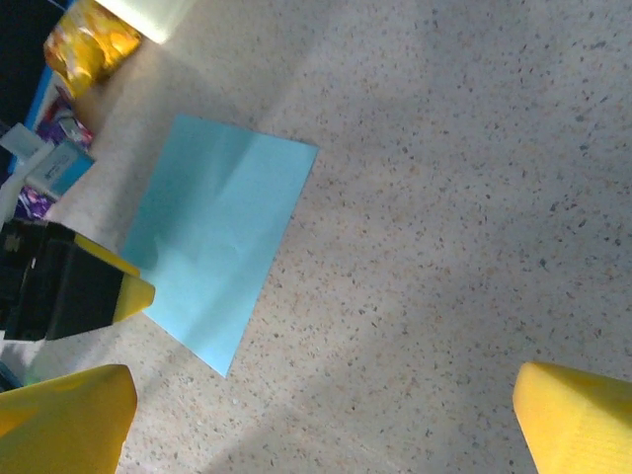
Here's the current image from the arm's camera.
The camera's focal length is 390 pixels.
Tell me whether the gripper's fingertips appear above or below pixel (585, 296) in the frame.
below
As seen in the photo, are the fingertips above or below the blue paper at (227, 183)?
below
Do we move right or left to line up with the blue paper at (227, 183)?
left
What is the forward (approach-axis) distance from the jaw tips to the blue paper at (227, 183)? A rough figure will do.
around 27 centimeters
